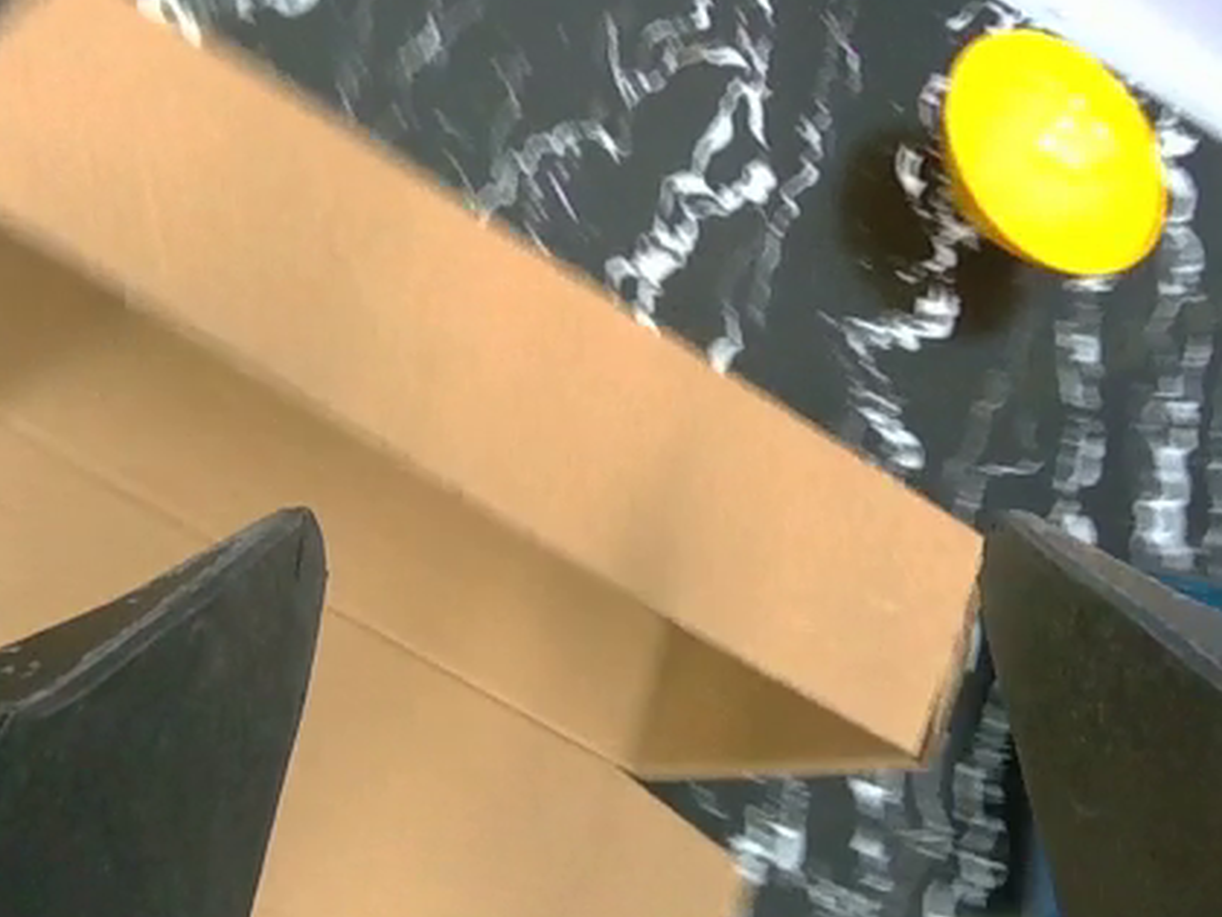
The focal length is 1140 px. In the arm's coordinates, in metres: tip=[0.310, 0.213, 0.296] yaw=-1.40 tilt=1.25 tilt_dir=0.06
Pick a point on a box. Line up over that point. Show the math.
Box: pixel (213, 312)
Going straight down, the gripper lands at: (399, 713)
Offset right in the image: about -0.064 m
Offset up in the image: about 0.064 m
Image right, in the arm's axes = (cos(yaw), sin(yaw)) = (cos(-1.40), sin(-1.40)) = (0.170, -0.985)
Image up, in the arm's axes = (-sin(yaw), cos(yaw)) = (0.985, 0.170)
Move = offset right * image right + offset up * image up = -0.064 * (0.170, -0.985) + 0.064 * (0.985, 0.170) = (0.052, 0.074) m
Goal = tip + move = (0.310, 0.213) + (0.052, 0.074) = (0.362, 0.287) m
Distance to move = sqrt(0.052^2 + 0.074^2) = 0.090 m
Lined up to begin with (within 0.02 m)? 0.090 >= 0.02, so no
